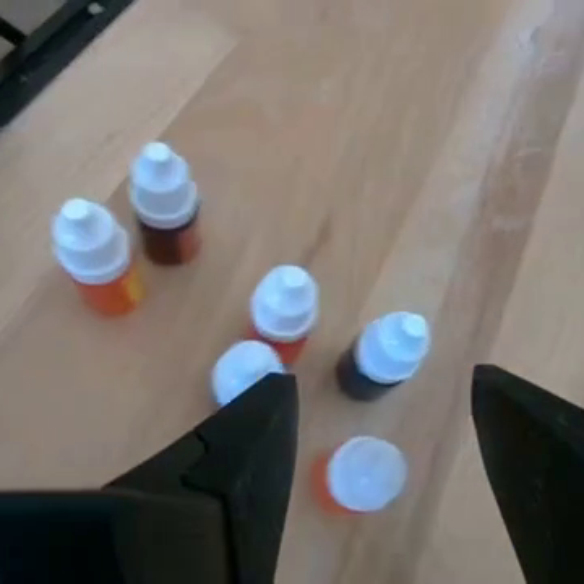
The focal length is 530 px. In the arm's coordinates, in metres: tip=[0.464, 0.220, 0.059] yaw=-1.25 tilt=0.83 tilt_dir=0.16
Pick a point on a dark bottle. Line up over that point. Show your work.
Dark bottle: at (386, 352)
Going straight down, the gripper lands at: (337, 437)
Offset right in the picture ≈ 0.006 m
Offset up in the picture ≈ 0.014 m
Picture right, in the arm's axes = (cos(yaw), sin(yaw)) = (cos(-1.25), sin(-1.25)) = (0.315, -0.949)
Picture up, in the arm's axes = (-sin(yaw), cos(yaw)) = (0.949, 0.315)
Move = offset right × picture right + offset up × picture up = 0.006 × (0.315, -0.949) + 0.014 × (0.949, 0.315) = (0.015, -0.001) m
New position = tip + move = (0.464, 0.220) + (0.015, -0.001) = (0.479, 0.219) m
Distance to move = √(0.015² + (-0.001)²) = 0.015 m
Lined up before the move (within 0.02 m)? 0.015 < 0.02, so yes
